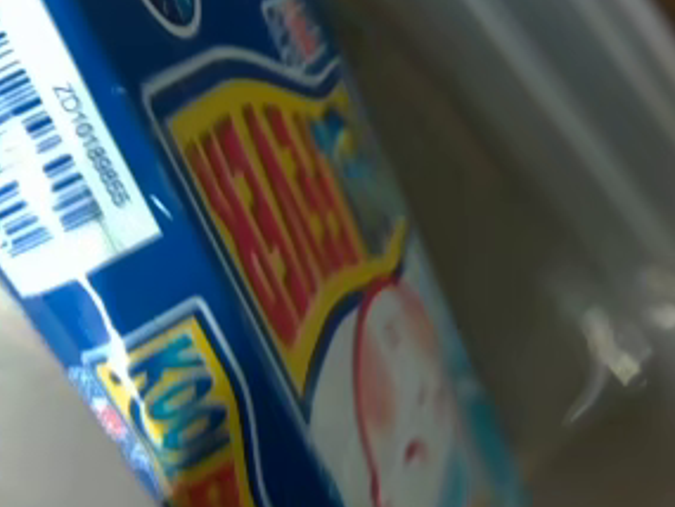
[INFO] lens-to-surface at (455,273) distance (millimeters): 193
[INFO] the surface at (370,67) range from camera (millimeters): 176
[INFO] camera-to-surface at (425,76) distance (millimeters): 178
